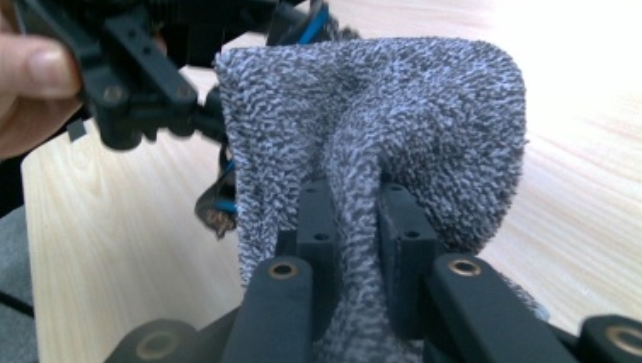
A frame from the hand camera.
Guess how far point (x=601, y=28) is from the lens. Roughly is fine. 35 cm, roughly.
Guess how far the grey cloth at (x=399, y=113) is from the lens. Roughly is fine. 10 cm, roughly.
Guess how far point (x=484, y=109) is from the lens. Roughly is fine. 10 cm, roughly.
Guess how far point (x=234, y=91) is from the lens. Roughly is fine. 10 cm, roughly.
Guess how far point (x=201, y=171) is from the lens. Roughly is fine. 35 cm, roughly.
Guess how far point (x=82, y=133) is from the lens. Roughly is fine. 45 cm, roughly.
